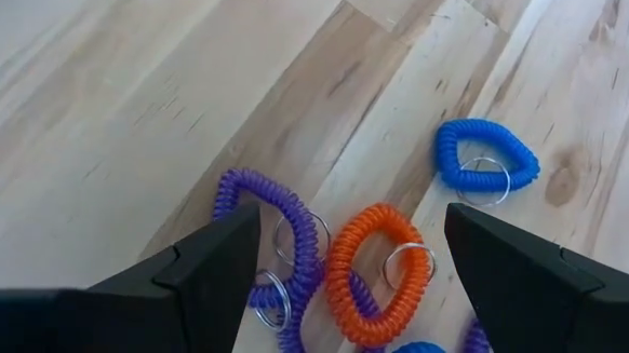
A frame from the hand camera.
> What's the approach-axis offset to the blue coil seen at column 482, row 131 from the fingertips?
2.9 inches.
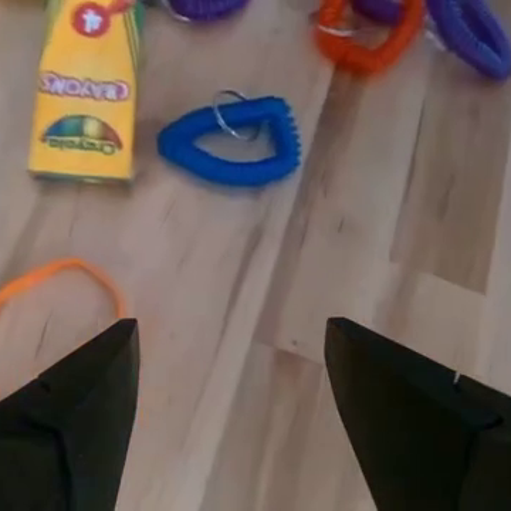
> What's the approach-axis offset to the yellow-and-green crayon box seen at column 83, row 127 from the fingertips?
3.2 inches.
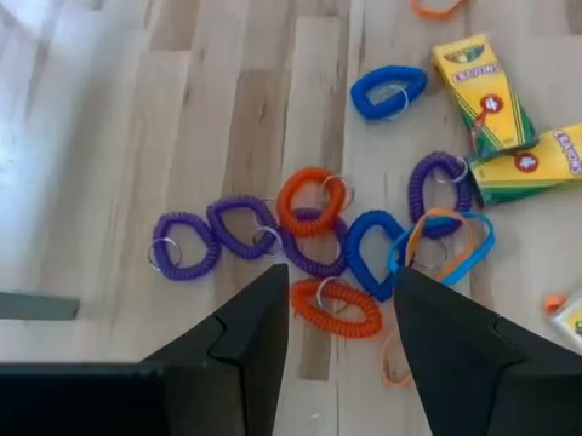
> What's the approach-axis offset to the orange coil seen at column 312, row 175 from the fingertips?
7.1 inches.
